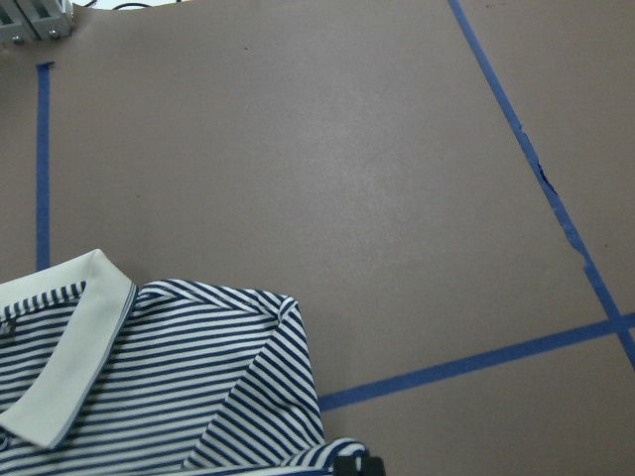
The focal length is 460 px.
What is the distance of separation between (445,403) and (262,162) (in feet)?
0.758

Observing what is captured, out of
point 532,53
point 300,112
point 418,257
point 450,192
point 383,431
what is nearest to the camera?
point 383,431

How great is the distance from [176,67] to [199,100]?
0.151 feet

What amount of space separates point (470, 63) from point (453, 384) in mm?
293

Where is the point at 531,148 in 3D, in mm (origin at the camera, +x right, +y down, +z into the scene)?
(181, -75, 391)

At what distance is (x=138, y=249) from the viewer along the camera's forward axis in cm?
35.0

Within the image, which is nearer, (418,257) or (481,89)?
(418,257)

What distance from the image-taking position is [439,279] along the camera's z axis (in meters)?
0.342

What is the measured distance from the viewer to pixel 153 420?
29.9 centimetres

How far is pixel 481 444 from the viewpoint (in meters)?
0.294

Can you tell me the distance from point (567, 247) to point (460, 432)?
16.5cm

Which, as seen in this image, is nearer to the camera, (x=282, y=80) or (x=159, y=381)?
(x=159, y=381)

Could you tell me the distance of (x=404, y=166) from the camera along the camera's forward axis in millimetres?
383

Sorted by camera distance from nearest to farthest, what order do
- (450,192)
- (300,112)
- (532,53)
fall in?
(450,192) < (300,112) < (532,53)

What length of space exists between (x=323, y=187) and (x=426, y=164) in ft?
0.291

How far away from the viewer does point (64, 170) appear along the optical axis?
37.8cm

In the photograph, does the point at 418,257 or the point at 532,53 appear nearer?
the point at 418,257

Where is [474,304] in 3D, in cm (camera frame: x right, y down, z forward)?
(11.3, 5.0, 33.3)

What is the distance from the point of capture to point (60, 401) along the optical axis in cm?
30.2

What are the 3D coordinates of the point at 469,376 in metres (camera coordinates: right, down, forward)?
(0.103, 0.095, 0.312)

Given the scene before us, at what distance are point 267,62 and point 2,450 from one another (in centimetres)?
36.3

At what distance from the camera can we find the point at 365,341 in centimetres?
32.2

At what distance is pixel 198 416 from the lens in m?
0.299
